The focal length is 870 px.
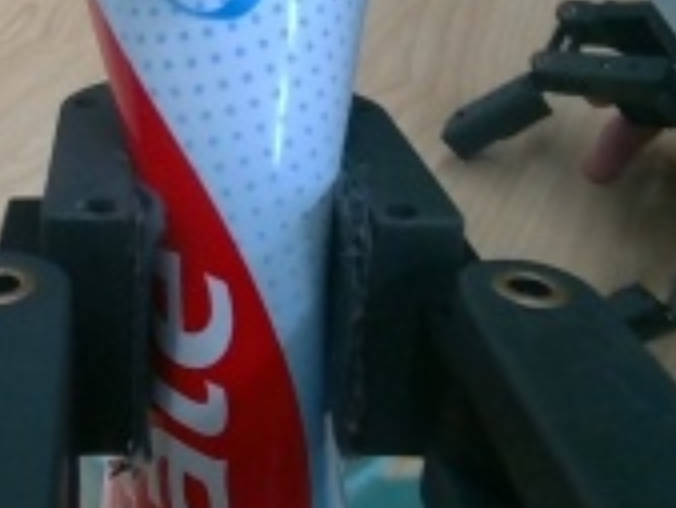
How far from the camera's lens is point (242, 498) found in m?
0.091

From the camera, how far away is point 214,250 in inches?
3.29

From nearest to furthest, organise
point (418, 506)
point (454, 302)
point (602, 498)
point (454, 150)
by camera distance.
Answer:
point (602, 498)
point (454, 302)
point (418, 506)
point (454, 150)

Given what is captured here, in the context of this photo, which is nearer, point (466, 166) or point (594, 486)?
point (594, 486)

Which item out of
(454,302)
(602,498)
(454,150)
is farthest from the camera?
(454,150)

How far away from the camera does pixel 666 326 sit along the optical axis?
12.24 inches

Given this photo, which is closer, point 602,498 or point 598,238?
point 602,498

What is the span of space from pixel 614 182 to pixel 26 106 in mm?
248

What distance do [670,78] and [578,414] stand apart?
284 millimetres

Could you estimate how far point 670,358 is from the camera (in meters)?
0.350

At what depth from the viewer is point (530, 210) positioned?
1.223 feet

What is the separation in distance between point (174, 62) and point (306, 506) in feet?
0.158

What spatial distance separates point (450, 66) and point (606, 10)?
8.3cm

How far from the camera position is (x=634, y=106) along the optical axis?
0.352m

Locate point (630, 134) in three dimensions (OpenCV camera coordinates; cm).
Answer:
(11.4, -5.0, 37.7)

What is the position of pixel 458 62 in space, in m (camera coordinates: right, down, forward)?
(0.053, -0.089, 0.413)

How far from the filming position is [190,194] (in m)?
0.082

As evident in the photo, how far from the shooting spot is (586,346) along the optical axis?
2.92 inches

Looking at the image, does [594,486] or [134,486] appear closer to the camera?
[594,486]

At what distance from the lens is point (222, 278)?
0.084 meters

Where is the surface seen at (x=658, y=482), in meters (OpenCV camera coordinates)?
(0.019, 0.014, 0.061)

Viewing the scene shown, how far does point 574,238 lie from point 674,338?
0.164 feet
